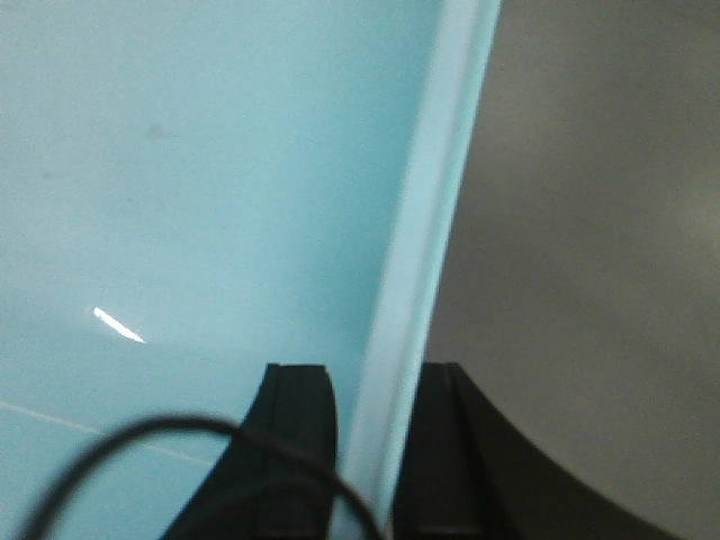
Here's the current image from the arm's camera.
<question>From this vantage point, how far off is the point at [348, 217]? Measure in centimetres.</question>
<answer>Somewhere near 22.5 centimetres.</answer>
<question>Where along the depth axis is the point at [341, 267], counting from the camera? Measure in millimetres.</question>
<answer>224 millimetres from the camera.</answer>
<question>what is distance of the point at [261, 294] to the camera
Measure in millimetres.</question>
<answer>Depth: 223 millimetres.</answer>
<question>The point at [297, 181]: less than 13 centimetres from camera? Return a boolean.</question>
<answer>False</answer>
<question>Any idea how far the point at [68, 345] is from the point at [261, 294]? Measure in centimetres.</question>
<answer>roughly 7.9 centimetres</answer>
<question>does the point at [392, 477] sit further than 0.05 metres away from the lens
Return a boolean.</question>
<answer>True</answer>
